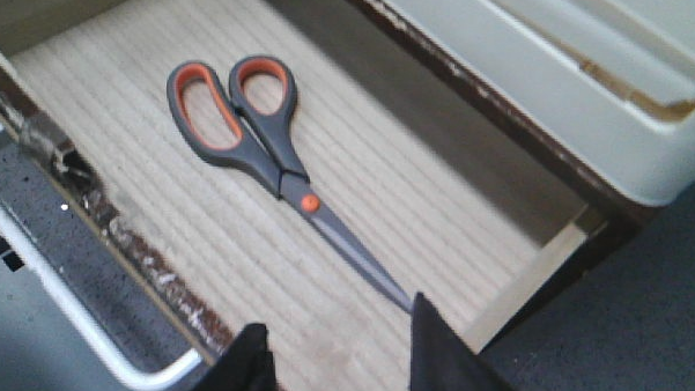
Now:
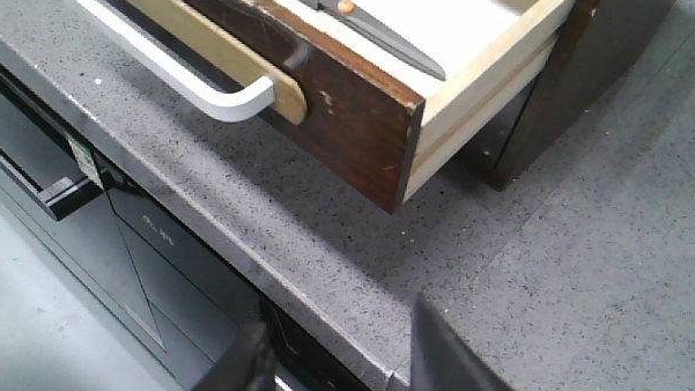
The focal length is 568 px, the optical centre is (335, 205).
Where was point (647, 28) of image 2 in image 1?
hidden
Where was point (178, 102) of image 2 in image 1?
hidden
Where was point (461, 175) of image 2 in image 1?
hidden
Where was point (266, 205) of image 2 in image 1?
hidden
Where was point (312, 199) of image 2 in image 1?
hidden
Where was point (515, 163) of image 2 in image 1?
hidden
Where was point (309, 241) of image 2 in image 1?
out of view
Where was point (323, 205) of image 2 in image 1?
hidden
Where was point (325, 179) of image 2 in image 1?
hidden
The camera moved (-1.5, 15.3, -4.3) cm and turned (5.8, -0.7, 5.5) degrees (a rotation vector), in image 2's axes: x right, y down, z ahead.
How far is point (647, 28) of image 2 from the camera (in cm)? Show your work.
Match in image 1: hidden, so can't triangulate
Depth ≈ 47.1 cm
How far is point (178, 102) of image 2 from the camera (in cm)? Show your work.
Match in image 1: hidden, so can't triangulate
Depth ≈ 46.1 cm
